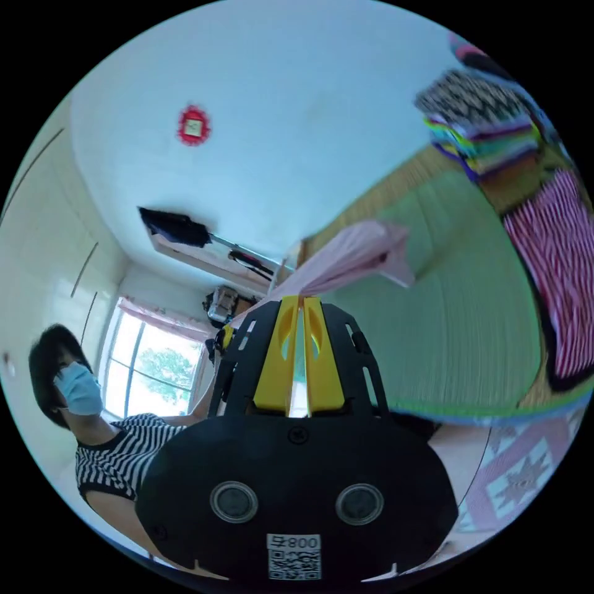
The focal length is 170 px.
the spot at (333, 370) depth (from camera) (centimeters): 7.1
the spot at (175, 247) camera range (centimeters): 227.2
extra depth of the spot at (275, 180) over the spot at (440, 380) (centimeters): 68.4
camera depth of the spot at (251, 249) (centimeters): 184.3
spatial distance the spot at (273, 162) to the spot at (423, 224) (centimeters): 91.7
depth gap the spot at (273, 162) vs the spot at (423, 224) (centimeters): 35.9
